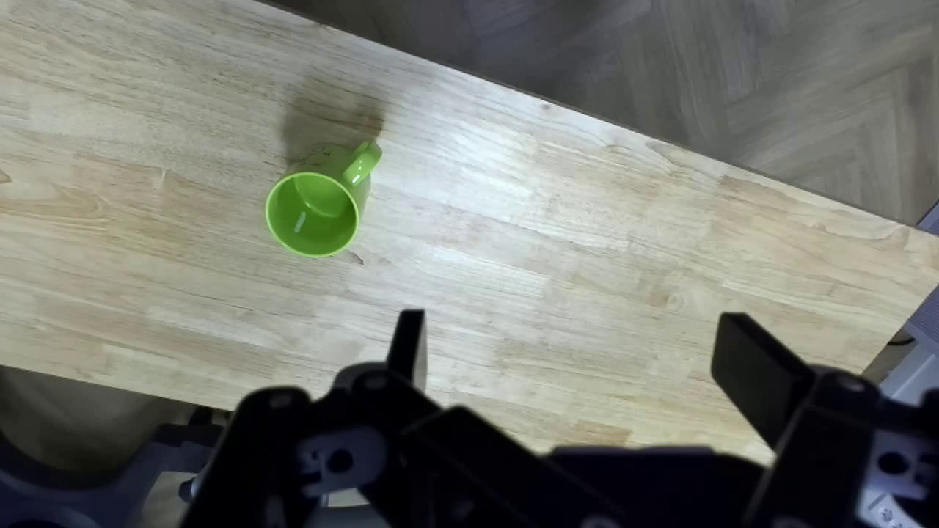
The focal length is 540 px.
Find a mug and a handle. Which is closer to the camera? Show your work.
Mug: pixel (314, 207), depth ≈ 58.1 cm
Handle: pixel (367, 155), depth ≈ 49.9 cm
Compare the depths: 49.9 < 58.1
Closer: handle
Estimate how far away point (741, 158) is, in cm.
130.2
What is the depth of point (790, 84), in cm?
122.5
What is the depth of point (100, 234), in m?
0.598
